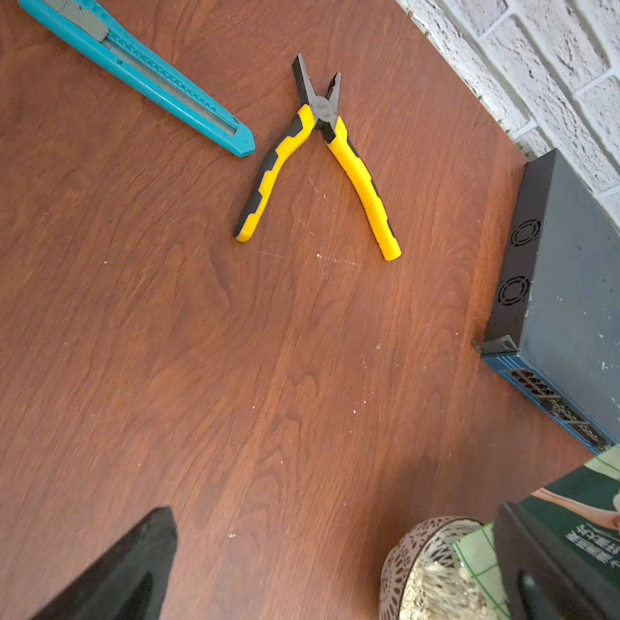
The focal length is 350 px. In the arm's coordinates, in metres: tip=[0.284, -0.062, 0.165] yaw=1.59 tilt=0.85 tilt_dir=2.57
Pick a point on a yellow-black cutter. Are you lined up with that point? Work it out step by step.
Yellow-black cutter: at (319, 108)
Where the gripper would land if lowered vertically: (210, 448)
Error right in the picture ≈ 0.065 m
Error up in the picture ≈ 0.249 m
Picture right, in the arm's axes = (cos(yaw), sin(yaw)) = (cos(1.59), sin(1.59)) = (-0.019, 1.000)
Picture up, in the arm's axes = (-sin(yaw), cos(yaw)) = (-1.000, -0.019)
Move = error right · picture right + error up · picture up = 0.065 · (-0.019, 1.000) + 0.249 · (-1.000, -0.019) = (-0.250, 0.060) m
Target = tip + move = (0.284, -0.062) + (-0.250, 0.060) = (0.034, -0.002) m
Length of the move = √((-0.250)² + 0.060²) = 0.257 m
Lined up (within 0.02 m)? 0.257 ≥ 0.02, so no
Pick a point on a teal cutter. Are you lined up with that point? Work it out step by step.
Teal cutter: at (78, 22)
Where the gripper would land if lowered vertically: (210, 448)
Error right in the picture ≈ -0.096 m
Error up in the picture ≈ 0.234 m
Picture right, in the arm's axes = (cos(yaw), sin(yaw)) = (cos(1.59), sin(1.59)) = (-0.019, 1.000)
Picture up, in the arm's axes = (-sin(yaw), cos(yaw)) = (-1.000, -0.019)
Move = error right · picture right + error up · picture up = -0.096 · (-0.019, 1.000) + 0.234 · (-1.000, -0.019) = (-0.232, -0.100) m
Target = tip + move = (0.284, -0.062) + (-0.232, -0.100) = (0.052, -0.162) m
Length of the move = √((-0.232)² + (-0.100)²) = 0.253 m
Lined up (within 0.02 m)? 0.253 ≥ 0.02, so no
